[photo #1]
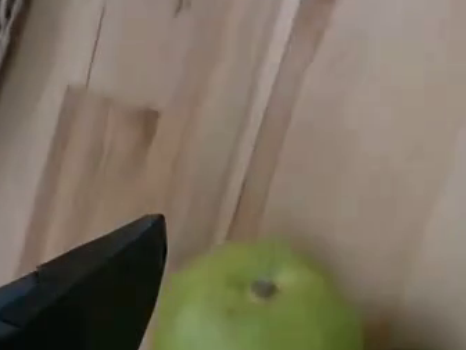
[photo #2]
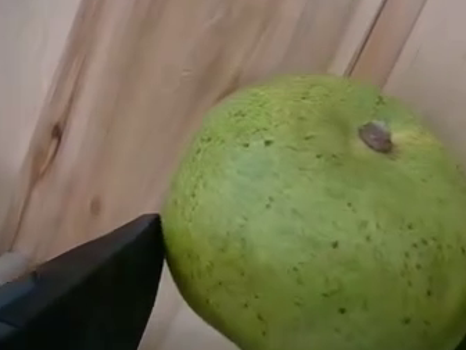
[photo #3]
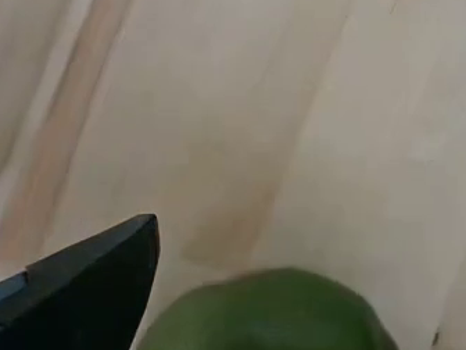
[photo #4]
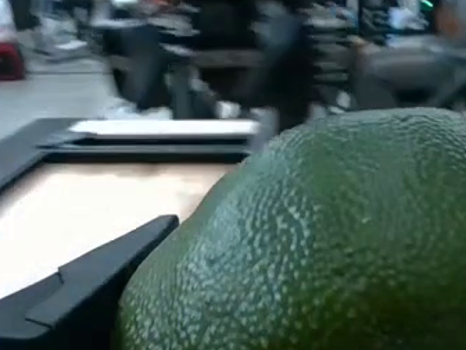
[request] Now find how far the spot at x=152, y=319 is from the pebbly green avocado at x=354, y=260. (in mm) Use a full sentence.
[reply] The Euclidean distance from the pebbly green avocado at x=354, y=260 to the spot at x=152, y=319 measures 30mm.
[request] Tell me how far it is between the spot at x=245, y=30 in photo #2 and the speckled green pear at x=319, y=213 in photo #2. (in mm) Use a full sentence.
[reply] Between the spot at x=245, y=30 in photo #2 and the speckled green pear at x=319, y=213 in photo #2, the distance is 80mm.
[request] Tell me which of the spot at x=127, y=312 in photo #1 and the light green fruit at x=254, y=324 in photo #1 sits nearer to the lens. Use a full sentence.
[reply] Of the spot at x=127, y=312 in photo #1 and the light green fruit at x=254, y=324 in photo #1, the camera is closer to the spot at x=127, y=312 in photo #1.
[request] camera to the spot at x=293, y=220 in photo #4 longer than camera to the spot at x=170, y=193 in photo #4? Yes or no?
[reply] No
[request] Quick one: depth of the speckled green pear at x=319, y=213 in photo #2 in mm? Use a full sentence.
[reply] The depth of the speckled green pear at x=319, y=213 in photo #2 is 79mm.
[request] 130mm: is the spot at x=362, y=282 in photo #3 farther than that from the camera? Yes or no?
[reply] Yes
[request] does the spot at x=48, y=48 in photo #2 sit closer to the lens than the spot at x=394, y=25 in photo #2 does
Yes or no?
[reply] No
